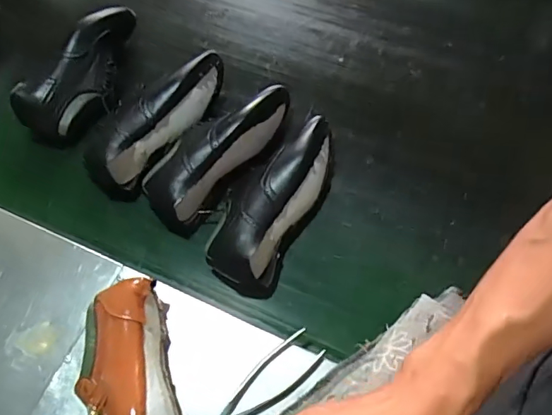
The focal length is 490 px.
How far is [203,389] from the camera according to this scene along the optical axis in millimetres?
1118

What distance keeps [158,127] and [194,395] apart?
26.73 inches

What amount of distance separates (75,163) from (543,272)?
70.0cm

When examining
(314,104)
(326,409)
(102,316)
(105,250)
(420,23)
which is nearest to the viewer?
(326,409)

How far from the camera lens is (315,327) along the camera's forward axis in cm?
61.3

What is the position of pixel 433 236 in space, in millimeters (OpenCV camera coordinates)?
(217, 40, 670)

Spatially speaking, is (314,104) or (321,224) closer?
(321,224)

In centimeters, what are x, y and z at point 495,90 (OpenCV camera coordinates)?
(36.2, -19.3, 80.2)

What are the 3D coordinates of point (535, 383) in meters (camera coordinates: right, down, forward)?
(0.204, 0.138, 0.381)

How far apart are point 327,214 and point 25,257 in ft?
1.347

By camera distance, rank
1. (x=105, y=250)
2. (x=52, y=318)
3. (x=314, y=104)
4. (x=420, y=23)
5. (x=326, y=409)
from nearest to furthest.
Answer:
(x=326, y=409) < (x=52, y=318) < (x=105, y=250) < (x=314, y=104) < (x=420, y=23)

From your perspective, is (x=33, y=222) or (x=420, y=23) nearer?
(x=33, y=222)

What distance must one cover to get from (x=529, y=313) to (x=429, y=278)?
0.314 metres

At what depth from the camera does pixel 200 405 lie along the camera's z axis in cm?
110.9

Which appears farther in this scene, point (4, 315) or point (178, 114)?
point (178, 114)

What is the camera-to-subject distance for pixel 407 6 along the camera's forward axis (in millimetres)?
886

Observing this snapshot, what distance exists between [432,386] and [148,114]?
0.549m

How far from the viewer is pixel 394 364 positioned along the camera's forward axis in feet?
1.628

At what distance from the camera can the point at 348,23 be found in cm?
87.6

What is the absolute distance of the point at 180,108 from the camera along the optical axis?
728 mm

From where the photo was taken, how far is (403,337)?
0.521 meters

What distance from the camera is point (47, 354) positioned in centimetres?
58.6

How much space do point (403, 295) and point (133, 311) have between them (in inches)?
13.05
